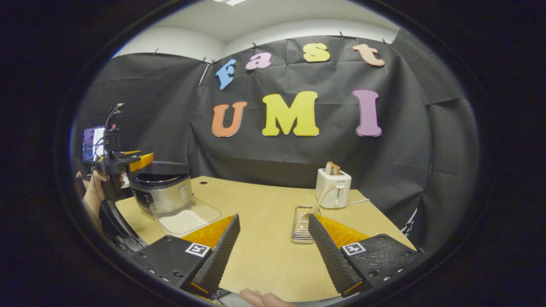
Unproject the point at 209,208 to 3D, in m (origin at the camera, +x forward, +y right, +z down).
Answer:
(0.524, -0.258, 0.199)

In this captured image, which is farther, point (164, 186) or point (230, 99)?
point (230, 99)

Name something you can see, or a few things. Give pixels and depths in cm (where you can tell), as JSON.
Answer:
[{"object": "wooden table", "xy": [264, 247], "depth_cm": 31.7}, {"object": "white toaster", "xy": [325, 181], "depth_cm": 54.1}, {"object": "wire chopstick holder", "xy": [303, 225]}, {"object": "wooden spoon", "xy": [319, 200], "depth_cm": 38.0}, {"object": "rice cooker", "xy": [161, 187], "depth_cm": 37.1}]

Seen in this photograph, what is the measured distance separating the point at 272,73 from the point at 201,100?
663 millimetres

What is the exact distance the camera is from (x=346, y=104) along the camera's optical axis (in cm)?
62.1

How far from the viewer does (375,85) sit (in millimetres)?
515

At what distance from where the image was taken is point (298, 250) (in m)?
0.303

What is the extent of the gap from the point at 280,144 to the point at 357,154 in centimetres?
45.2

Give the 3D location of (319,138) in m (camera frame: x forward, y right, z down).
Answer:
(0.722, 0.262, -0.174)

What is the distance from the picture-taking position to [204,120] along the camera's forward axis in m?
1.003

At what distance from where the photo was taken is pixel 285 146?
80.7cm

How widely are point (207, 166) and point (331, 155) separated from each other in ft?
3.043

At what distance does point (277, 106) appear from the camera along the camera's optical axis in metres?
0.801

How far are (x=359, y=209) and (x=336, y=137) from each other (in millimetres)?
428

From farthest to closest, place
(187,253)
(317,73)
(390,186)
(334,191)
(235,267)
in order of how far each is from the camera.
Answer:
(317,73) > (390,186) > (334,191) > (235,267) > (187,253)

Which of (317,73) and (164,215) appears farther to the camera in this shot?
(317,73)

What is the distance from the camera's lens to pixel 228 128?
0.944 m

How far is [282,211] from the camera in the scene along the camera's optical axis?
21.29 inches
